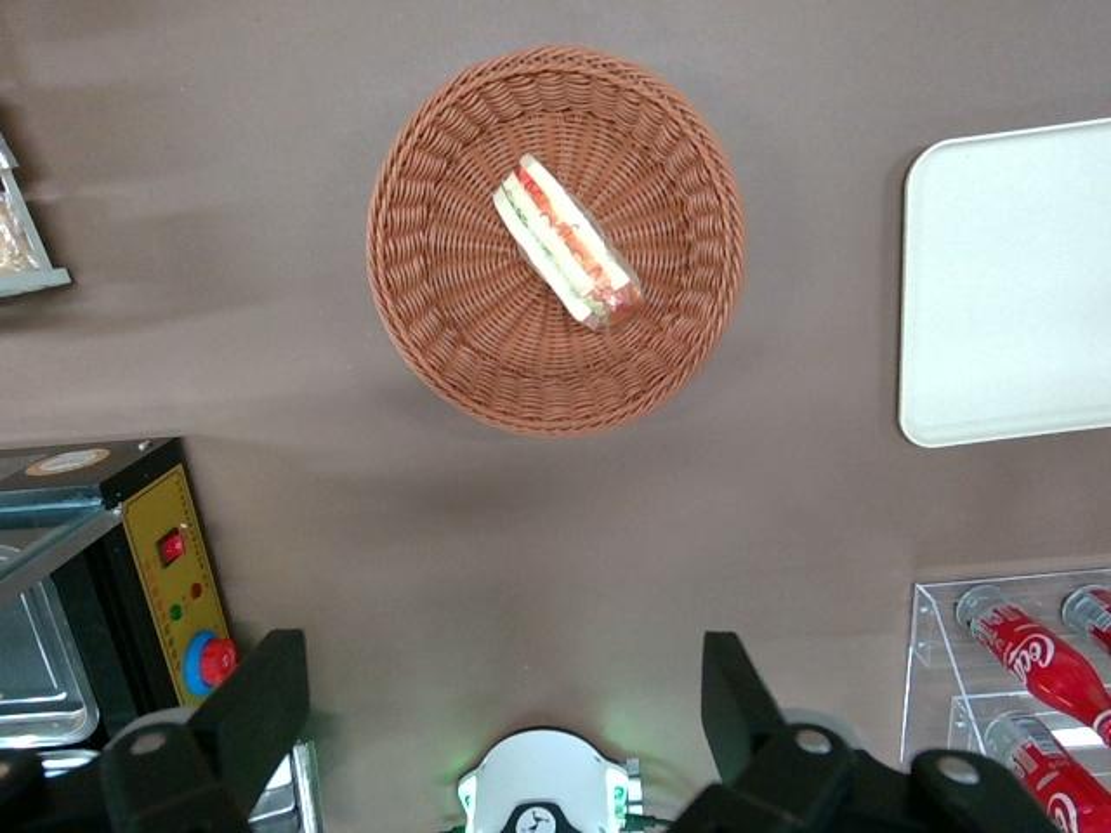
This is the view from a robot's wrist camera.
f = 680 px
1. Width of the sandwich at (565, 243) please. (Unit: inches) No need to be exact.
The real-world width of the sandwich at (565, 243) is close to 2 in.
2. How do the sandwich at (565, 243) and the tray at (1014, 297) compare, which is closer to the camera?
Between the sandwich at (565, 243) and the tray at (1014, 297), the one that comes first in depth is the sandwich.
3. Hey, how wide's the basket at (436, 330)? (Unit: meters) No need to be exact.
From the image, the width of the basket at (436, 330) is estimated at 0.29 m.
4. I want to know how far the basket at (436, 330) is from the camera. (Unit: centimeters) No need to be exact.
In this image, the depth of the basket at (436, 330) is roughly 57 cm.
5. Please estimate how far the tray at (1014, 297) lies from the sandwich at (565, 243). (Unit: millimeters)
Measured in 3D, the distance from the tray at (1014, 297) to the sandwich at (565, 243) is 408 mm.
